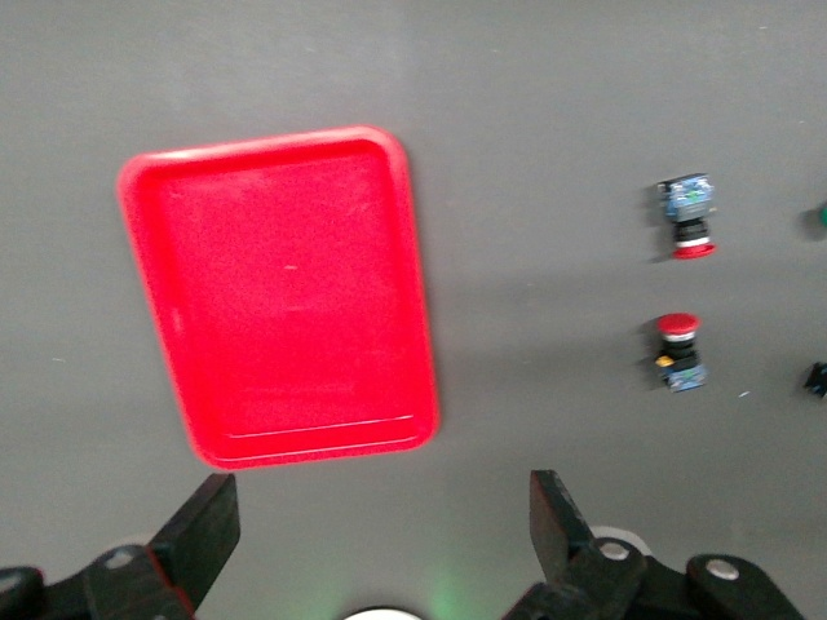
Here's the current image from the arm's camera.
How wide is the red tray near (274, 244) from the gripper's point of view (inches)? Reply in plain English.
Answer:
The real width of the red tray near (274, 244) is roughly 10.6in.
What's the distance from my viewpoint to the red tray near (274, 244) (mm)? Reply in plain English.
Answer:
The red tray near (274, 244) lies at roughly 500mm from the camera.
